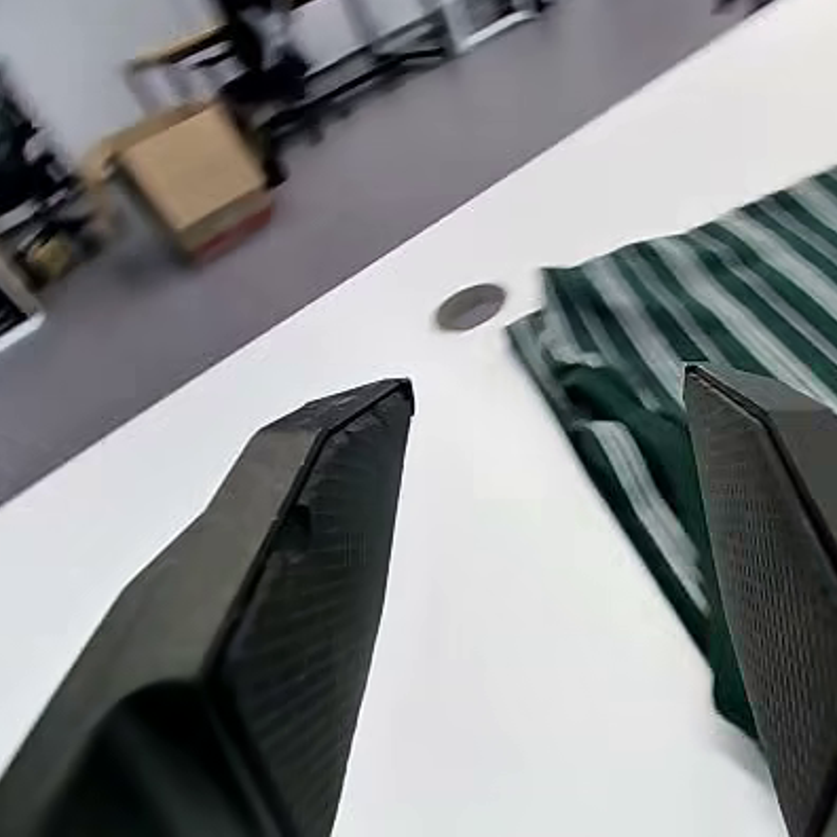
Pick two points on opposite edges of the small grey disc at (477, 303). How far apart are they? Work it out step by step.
Physical size ≈ 5.1 cm
Opposite edges: (436, 324), (506, 289)
Size in pixels = √((506 - 436)² + (324 - 289)²) = 78 px
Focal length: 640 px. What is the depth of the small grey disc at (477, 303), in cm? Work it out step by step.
Depth = focal length · physical size / size in pixels = 640 · 5.1 / 78 = 41.8 cm
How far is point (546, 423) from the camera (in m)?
0.31
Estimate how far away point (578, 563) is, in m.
0.25
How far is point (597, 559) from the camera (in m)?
0.25
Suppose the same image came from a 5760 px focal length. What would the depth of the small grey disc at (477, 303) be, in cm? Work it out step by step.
Depth = focal length · physical size / size in pixels = 5760 · 5.1 / 78 = 376.6 cm
